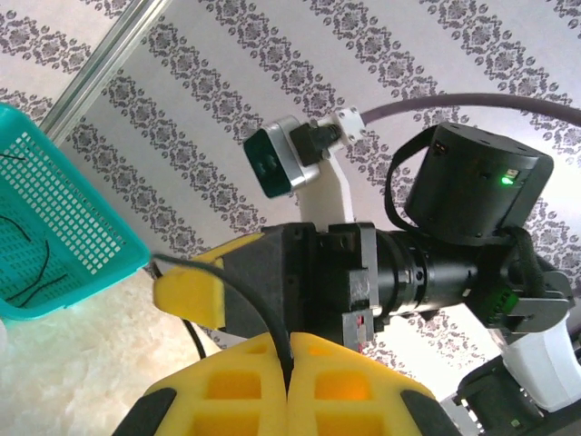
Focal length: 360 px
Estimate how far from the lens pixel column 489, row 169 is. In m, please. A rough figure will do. Roughly 0.19 meters
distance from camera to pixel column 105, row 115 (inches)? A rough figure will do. Roughly 29 inches
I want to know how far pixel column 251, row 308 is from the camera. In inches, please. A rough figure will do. Roughly 7 inches
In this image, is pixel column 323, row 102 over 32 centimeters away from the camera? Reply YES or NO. YES
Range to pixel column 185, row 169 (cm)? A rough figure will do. Roughly 74 centimeters
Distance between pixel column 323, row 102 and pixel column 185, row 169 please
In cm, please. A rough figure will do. Roughly 31 centimeters
